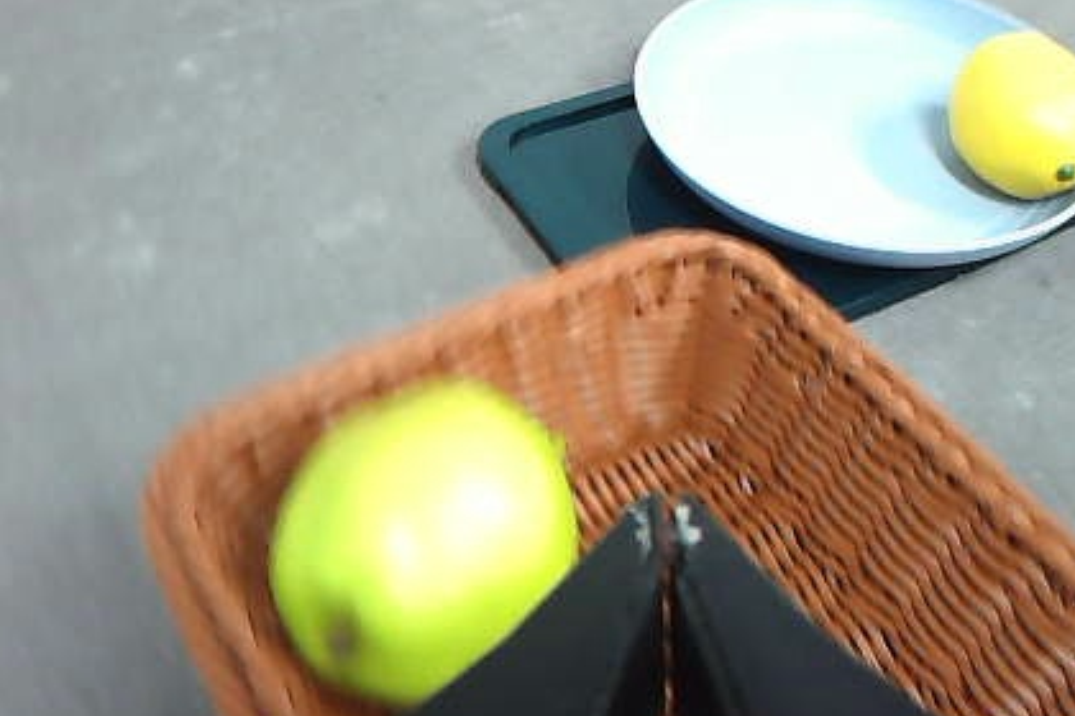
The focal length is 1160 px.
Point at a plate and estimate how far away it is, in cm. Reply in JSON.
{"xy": [792, 93], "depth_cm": 53.2}
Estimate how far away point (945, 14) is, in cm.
55.5
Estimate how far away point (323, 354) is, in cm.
41.4
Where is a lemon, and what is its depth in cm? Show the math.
Location: (1025, 101)
Edges: (993, 186), (1063, 46)
Apparent size = √((1063 - 993)² + (186 - 46)²) = 157 px
True size ≈ 6.3 cm
Depth = focal length × true size / apparent size = 1160 × 6.3 / 157 = 46.5 cm
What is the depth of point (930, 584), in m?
0.324
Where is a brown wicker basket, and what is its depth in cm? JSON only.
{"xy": [689, 369], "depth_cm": 38.3}
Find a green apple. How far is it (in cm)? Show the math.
Location: (428, 528)
Edges: (299, 650), (532, 417)
Apparent size = √((532 - 299)² + (650 - 417)²) = 330 px
True size ≈ 8.0 cm
Depth = focal length × true size / apparent size = 1160 × 8.0 / 330 = 28.1 cm
